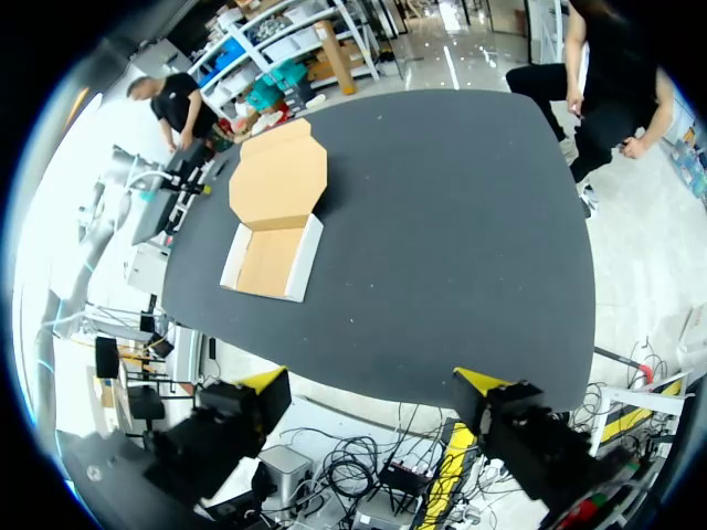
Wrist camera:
Question: Need to know if the surface at (479, 297) is further from the camera than the surface at (229, 357). Reply YES or NO.
Answer: NO

Question: Is the surface at (479, 296) nearer than 10 centimetres to the camera or not? Reply YES or NO.
Answer: NO

Question: Which is nearer to us in this shot, the surface at (309, 284) or the surface at (325, 86)?
Answer: Between the surface at (309, 284) and the surface at (325, 86), the one that comes first in depth is the surface at (309, 284).

Question: Less than 30 centimetres from the camera: is that where the surface at (329, 222) is? Reply YES or NO.
Answer: NO

Question: Can you tell how far the surface at (373, 172) is from the camera? No need to be exact.
Answer: The distance between the lens and the surface at (373, 172) is 40 centimetres.

Question: Measure the surface at (325, 86) to the surface at (479, 297), straight line. No need to be exact.
Answer: The real-world distance between the surface at (325, 86) and the surface at (479, 297) is approximately 320 centimetres.

